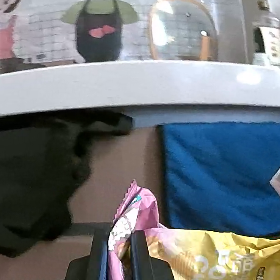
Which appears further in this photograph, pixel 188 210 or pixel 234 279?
pixel 188 210

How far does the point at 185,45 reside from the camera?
78.6 cm

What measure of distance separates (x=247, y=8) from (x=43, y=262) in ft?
3.289

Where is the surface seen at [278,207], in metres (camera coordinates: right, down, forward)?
(0.216, 0.097, 0.352)

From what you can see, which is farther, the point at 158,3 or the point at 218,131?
the point at 158,3

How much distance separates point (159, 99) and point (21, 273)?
1.114ft

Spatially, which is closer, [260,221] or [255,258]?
[255,258]

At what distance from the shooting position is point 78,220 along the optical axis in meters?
0.343

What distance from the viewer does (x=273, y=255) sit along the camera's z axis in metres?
0.119

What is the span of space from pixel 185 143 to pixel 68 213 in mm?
177

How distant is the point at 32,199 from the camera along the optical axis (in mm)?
292

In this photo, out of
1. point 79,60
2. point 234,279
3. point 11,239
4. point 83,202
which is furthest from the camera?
point 79,60

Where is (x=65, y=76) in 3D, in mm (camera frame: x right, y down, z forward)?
(-86, -77, 292)

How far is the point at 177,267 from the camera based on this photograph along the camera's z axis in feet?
0.383

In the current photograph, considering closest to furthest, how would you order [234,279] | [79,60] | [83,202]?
[234,279] → [83,202] → [79,60]

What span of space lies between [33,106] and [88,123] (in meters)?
0.071

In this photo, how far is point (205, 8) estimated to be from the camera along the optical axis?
815mm

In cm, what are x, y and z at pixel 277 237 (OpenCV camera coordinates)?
(23.3, 15.3, 36.6)

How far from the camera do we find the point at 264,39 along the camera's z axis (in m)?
0.626

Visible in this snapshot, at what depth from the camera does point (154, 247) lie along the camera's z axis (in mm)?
122

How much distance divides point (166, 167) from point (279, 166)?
173 mm

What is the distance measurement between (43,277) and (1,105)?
27.2cm

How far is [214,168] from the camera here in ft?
1.100
